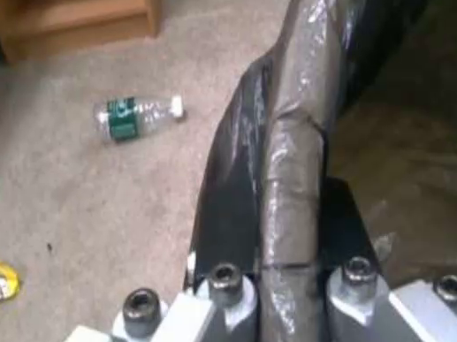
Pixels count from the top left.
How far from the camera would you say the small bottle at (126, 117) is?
about 851 mm
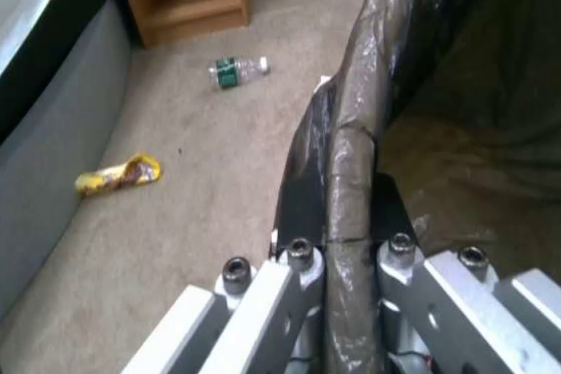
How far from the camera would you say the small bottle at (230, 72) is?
about 959 mm
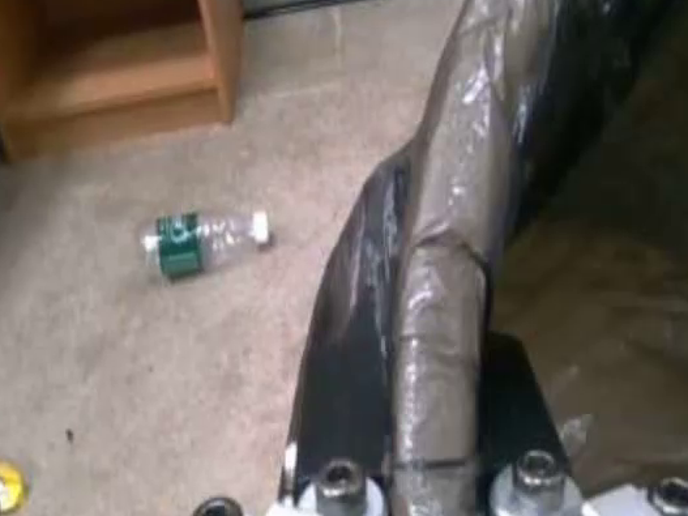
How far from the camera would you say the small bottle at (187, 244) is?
about 848 mm
